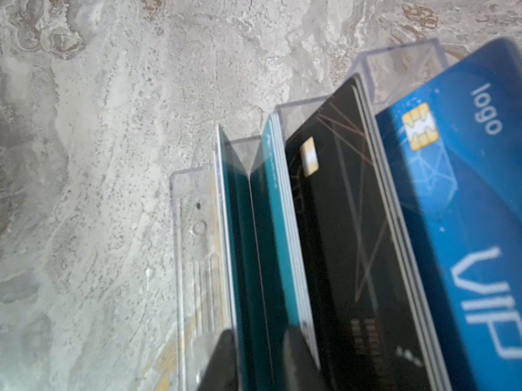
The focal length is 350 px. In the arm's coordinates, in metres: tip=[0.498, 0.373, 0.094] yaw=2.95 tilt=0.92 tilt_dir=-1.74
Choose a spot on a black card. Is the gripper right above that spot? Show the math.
Black card: at (374, 360)
Spot straight below the gripper: (257, 345)
Error right in the image ≈ 0.029 m
Error up in the image ≈ -0.003 m
Image right, in the arm's axes = (cos(yaw), sin(yaw)) = (cos(2.95), sin(2.95)) = (-0.982, 0.190)
Image up, in the arm's axes = (-sin(yaw), cos(yaw)) = (-0.190, -0.982)
Move = error right * image right + error up * image up = 0.029 * (-0.982, 0.190) + (-0.003) * (-0.190, -0.982) = (-0.028, 0.008) m
Target = tip + move = (0.498, 0.373) + (-0.028, 0.008) = (0.470, 0.381) m
Distance to move = sqrt((-0.028)^2 + 0.008^2) = 0.029 m
Lined up (within 0.02 m)? 0.029 >= 0.02, so no
